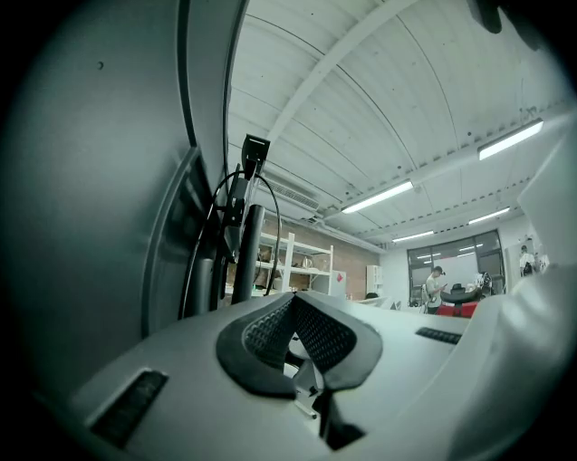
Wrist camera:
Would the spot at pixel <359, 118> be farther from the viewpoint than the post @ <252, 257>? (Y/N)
Y
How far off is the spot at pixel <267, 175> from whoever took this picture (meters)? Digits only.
2.224
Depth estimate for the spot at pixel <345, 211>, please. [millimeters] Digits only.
2309
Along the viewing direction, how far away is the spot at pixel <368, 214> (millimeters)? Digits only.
3050
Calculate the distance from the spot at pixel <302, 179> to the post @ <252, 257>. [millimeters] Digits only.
2123
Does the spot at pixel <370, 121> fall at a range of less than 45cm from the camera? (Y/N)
N
